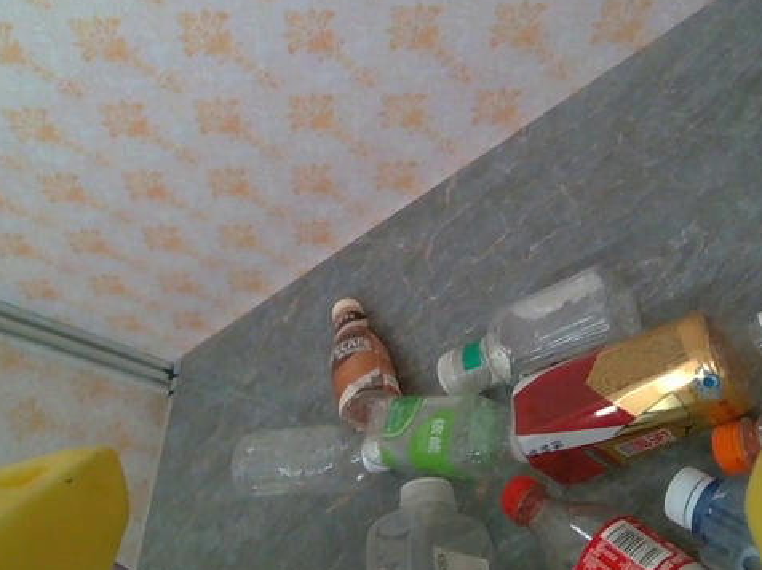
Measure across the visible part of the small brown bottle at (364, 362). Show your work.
Real size ~ 5.5 cm
Edges: (331, 368), (389, 358)
Size in pixels = sqrt((389 - 331)**2 + (368 - 358)**2) = 59 px
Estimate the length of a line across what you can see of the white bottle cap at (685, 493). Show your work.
Real size ~ 3.2 cm
Edges: (674, 522), (696, 469)
Size in pixels = sqrt((696 - 674)**2 + (522 - 469)**2) = 57 px
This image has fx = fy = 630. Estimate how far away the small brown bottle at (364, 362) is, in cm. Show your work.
Depth = focal length * real size / size in pixels = 630 * 5.5 / 59 = 58.7 cm
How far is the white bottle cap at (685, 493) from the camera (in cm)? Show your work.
Depth = focal length * real size / size in pixels = 630 * 3.2 / 57 = 35.4 cm
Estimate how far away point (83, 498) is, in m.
0.083
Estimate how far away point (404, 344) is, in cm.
62.4
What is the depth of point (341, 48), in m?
0.578
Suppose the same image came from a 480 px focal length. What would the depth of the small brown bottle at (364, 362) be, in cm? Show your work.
Depth = focal length * real size / size in pixels = 480 * 5.5 / 59 = 44.7 cm
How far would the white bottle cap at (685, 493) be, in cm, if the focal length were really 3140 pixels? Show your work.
Depth = focal length * real size / size in pixels = 3140 * 3.2 / 57 = 176.3 cm
